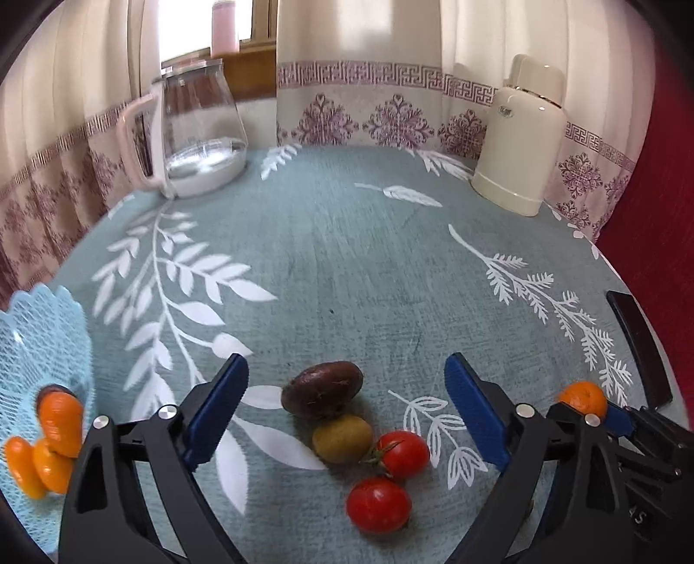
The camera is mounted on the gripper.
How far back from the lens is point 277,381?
About 14.8 centimetres
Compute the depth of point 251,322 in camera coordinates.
About 17.6 centimetres
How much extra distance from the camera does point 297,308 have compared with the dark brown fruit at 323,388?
About 7.4 centimetres
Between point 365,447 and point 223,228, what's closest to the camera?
Point 365,447
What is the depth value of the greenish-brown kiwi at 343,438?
About 10.8 centimetres
